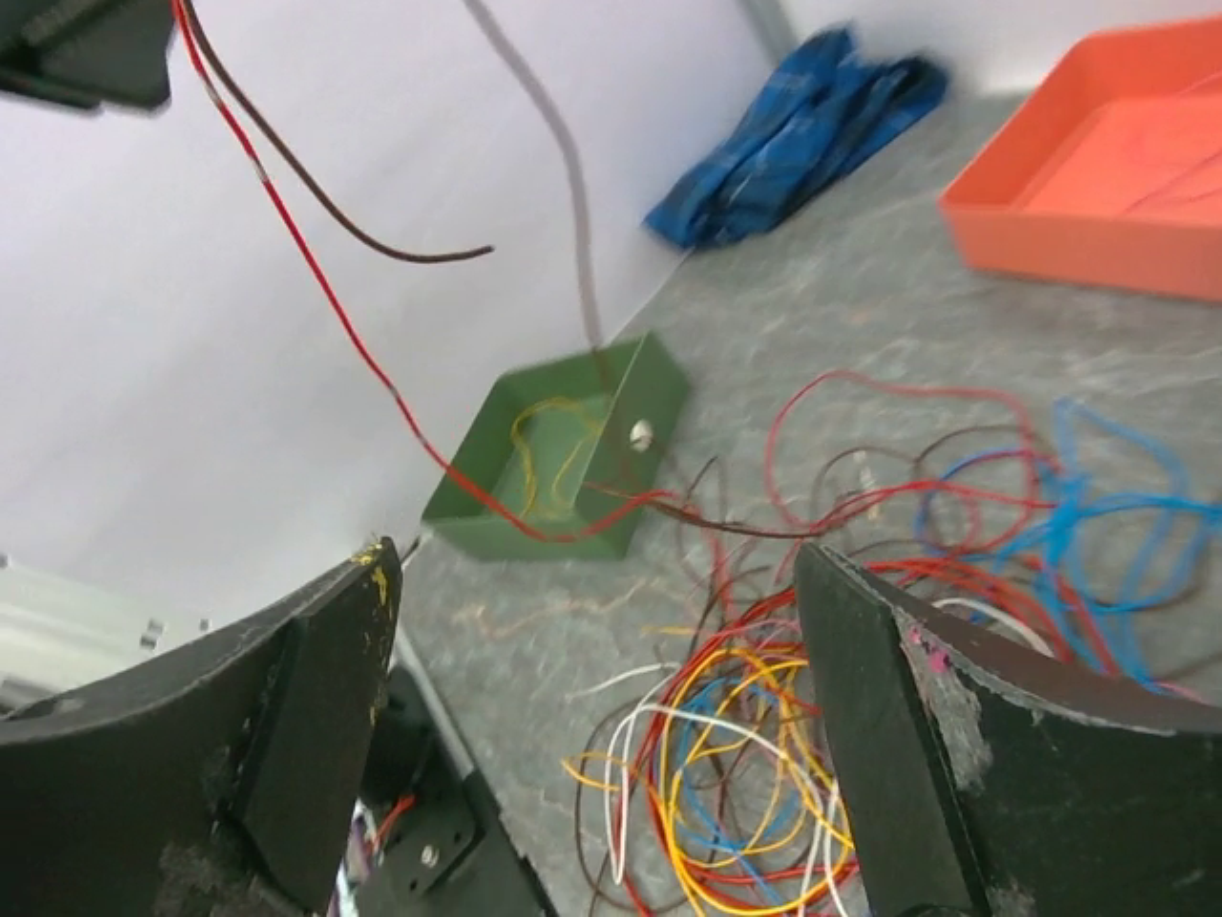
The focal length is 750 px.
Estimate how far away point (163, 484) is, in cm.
69.6
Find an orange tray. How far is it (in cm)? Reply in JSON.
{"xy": [1096, 186], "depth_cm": 51.6}
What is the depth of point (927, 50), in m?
0.712
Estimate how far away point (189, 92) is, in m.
0.604
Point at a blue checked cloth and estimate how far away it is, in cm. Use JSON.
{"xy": [829, 109], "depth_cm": 70.1}
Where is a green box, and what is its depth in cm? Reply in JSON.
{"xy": [575, 434], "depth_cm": 70.5}
